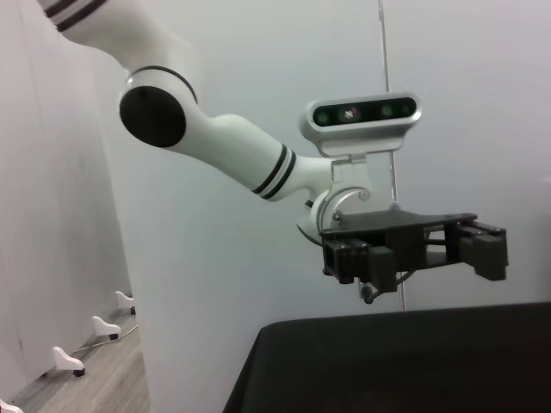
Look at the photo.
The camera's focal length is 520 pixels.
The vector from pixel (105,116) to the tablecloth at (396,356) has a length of 49.5 centimetres.
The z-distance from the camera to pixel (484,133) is 70.4 centimetres.
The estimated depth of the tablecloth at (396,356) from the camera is 61.2 centimetres.
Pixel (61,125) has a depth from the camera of 183.1 centimetres.
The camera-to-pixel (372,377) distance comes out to 57.5 centimetres.
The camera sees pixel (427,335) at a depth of 65.4 centimetres.
